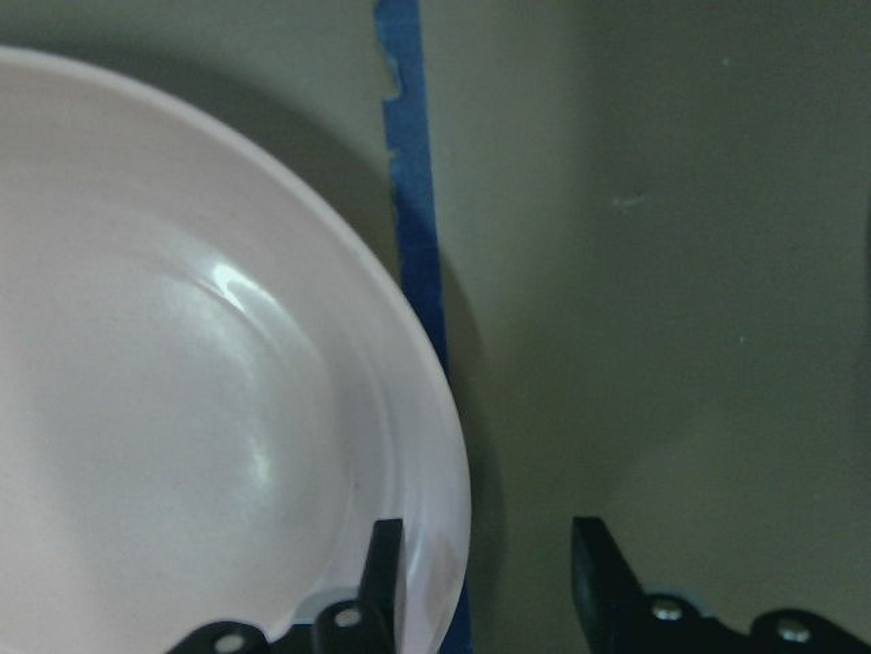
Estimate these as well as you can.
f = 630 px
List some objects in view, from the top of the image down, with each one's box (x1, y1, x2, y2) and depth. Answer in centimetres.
1. blue tape strip: [376, 0, 472, 654], 13.8 cm
2. white plate: [0, 49, 470, 654], 16.4 cm

